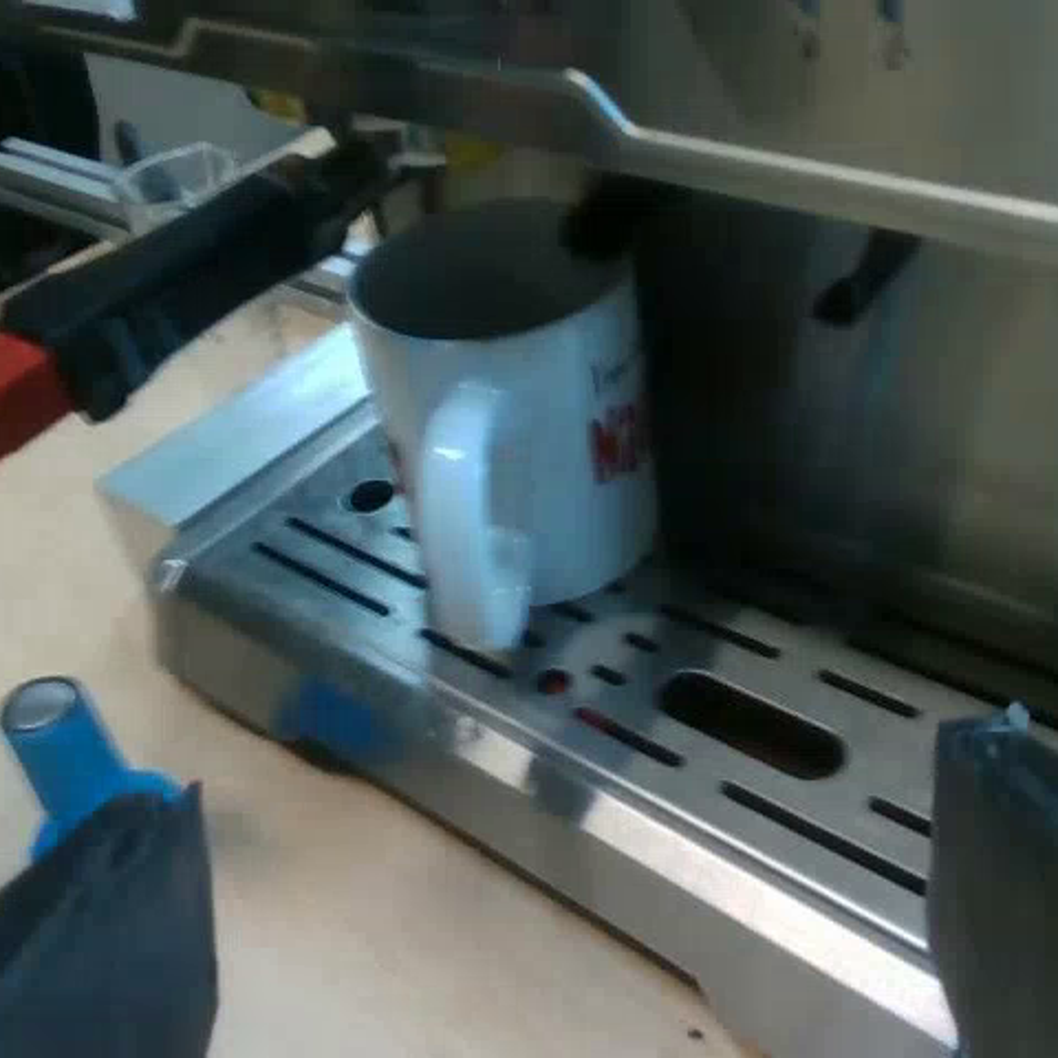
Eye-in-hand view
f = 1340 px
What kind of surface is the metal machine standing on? It is standing on a pale, wood-coloured tabletop.
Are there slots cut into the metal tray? Yes, several slots.
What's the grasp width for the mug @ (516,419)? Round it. 0.07m
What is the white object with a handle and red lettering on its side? A mug.
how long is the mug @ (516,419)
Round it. 0.12m
